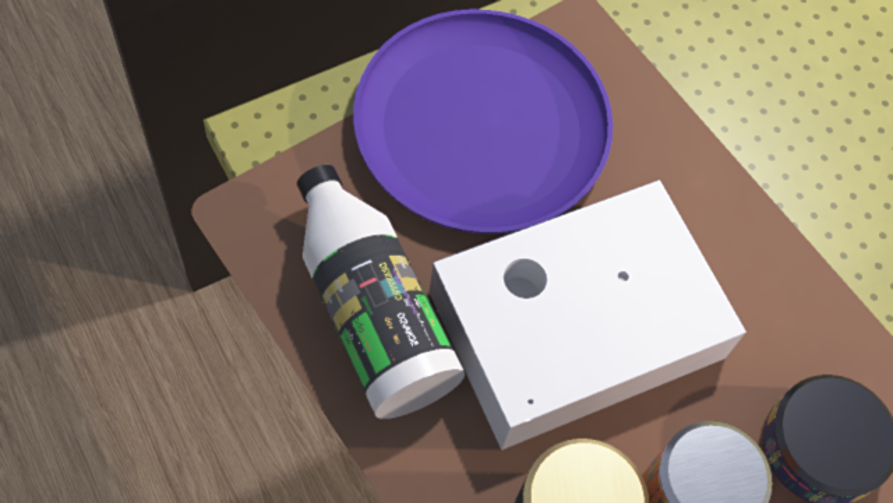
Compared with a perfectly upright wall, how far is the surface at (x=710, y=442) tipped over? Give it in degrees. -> 90
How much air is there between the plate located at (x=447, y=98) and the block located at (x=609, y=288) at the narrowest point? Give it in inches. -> 0.5
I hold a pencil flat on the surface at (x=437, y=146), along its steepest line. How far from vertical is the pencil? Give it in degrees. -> 90
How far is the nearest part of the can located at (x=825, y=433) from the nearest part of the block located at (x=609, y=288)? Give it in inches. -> 1.8
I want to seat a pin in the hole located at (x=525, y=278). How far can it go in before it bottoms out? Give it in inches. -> 1.3
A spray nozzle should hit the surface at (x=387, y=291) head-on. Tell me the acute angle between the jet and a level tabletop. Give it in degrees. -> 83
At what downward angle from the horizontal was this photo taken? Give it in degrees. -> 64
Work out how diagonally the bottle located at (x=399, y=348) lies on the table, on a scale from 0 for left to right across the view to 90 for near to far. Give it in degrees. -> 65
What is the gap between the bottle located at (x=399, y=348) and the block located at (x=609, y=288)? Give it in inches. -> 0.4
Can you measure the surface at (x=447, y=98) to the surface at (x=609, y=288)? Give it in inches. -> 8.4
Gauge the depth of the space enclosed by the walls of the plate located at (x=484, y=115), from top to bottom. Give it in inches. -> 0.6
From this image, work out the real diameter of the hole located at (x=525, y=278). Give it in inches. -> 1.2
